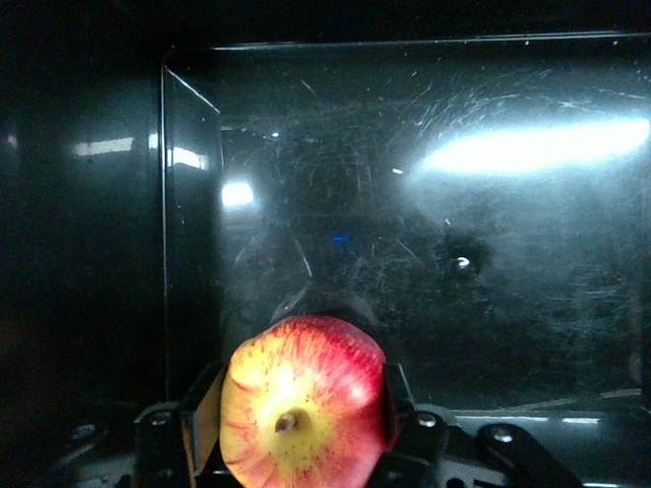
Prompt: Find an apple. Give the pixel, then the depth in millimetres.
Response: (302, 401), 134mm

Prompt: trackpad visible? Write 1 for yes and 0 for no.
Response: 0

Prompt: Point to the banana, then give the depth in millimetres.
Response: I can't find the banana in this picture.

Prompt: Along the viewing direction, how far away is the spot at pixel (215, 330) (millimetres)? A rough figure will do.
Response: 201mm.

